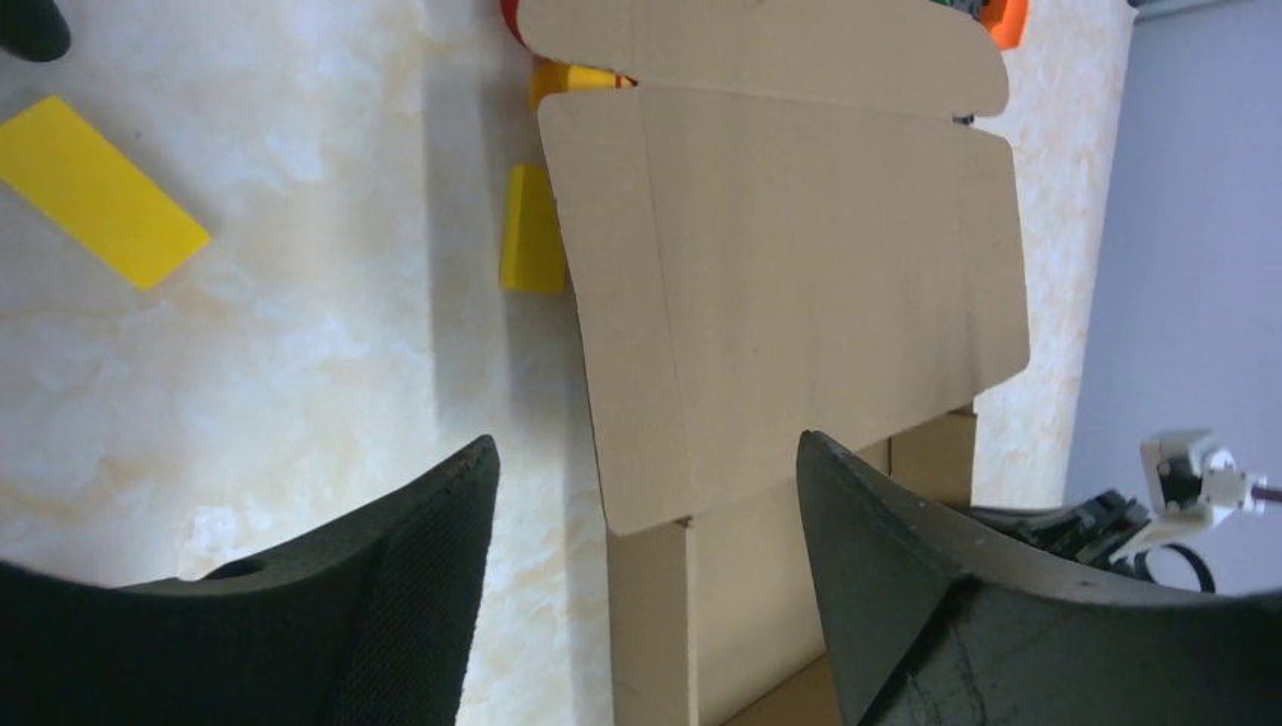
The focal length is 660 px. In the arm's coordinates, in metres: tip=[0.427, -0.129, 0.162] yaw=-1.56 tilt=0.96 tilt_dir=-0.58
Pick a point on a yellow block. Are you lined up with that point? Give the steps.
Yellow block: pixel (64, 167)
Spot straight below the gripper: (427, 378)
Error right in the picture ≈ -0.103 m
Error up in the picture ≈ 0.068 m
Picture right, in the arm's axes = (cos(yaw), sin(yaw)) = (cos(-1.56), sin(-1.56)) = (0.011, -1.000)
Picture up, in the arm's axes = (-sin(yaw), cos(yaw)) = (1.000, 0.011)
Move = error right × picture right + error up × picture up = -0.103 × (0.011, -1.000) + 0.068 × (1.000, 0.011) = (0.067, 0.104) m
Goal = tip + move = (0.427, -0.129) + (0.067, 0.104) = (0.494, -0.025) m
Length of the move = √(0.067² + 0.104²) = 0.124 m
Lined up (within 0.02 m)? 0.124 ≥ 0.02, so no
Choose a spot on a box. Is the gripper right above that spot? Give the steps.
Box: pixel (789, 210)
Spot straight below the gripper: (427, 378)
Error right in the picture ≈ 0.157 m
Error up in the picture ≈ 0.071 m
Picture right, in the arm's axes = (cos(yaw), sin(yaw)) = (cos(-1.56), sin(-1.56)) = (0.011, -1.000)
Picture up, in the arm's axes = (-sin(yaw), cos(yaw)) = (1.000, 0.011)
Move = error right × picture right + error up × picture up = 0.157 × (0.011, -1.000) + 0.071 × (1.000, 0.011) = (0.073, -0.156) m
Goal = tip + move = (0.427, -0.129) + (0.073, -0.156) = (0.500, -0.285) m
Length of the move = √(0.073² + (-0.156)²) = 0.172 m
Lined up (within 0.02 m)? 0.172 ≥ 0.02, so no
